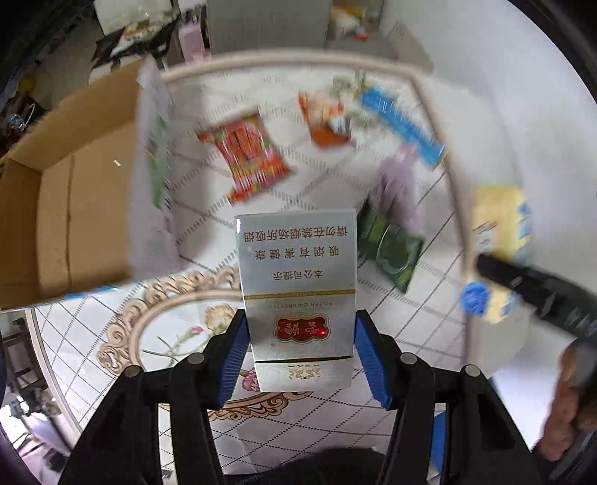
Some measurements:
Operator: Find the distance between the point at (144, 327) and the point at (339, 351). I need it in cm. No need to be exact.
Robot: 27 centimeters
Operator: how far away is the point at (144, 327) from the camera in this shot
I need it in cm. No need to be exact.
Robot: 25 centimeters.
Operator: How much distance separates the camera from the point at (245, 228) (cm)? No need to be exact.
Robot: The depth is 10 centimeters.
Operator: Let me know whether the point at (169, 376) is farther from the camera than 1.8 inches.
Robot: Yes.
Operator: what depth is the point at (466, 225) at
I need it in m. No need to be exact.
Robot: That's 0.33 meters.
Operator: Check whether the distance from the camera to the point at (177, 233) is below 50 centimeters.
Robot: Yes.
